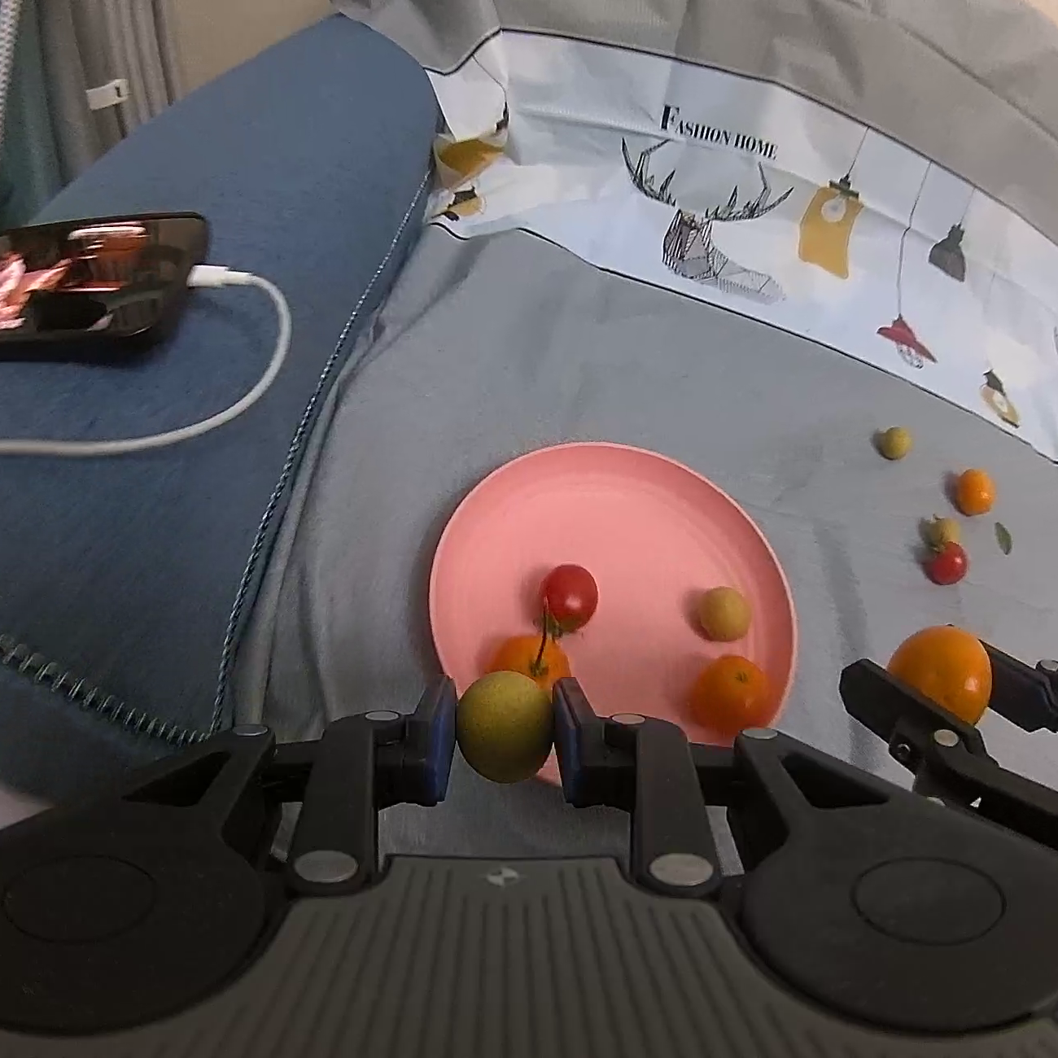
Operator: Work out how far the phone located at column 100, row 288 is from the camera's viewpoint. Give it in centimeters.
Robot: approx. 17.4 cm
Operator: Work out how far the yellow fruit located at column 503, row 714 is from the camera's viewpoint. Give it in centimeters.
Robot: approx. 12.8 cm
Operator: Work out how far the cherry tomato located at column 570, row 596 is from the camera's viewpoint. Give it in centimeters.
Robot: approx. 29.9 cm
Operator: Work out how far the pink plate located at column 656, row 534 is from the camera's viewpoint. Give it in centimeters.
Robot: approx. 34.5 cm
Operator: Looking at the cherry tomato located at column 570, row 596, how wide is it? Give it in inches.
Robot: approx. 1.1 in
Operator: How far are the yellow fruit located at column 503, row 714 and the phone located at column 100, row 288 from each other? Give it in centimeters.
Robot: approx. 20.7 cm
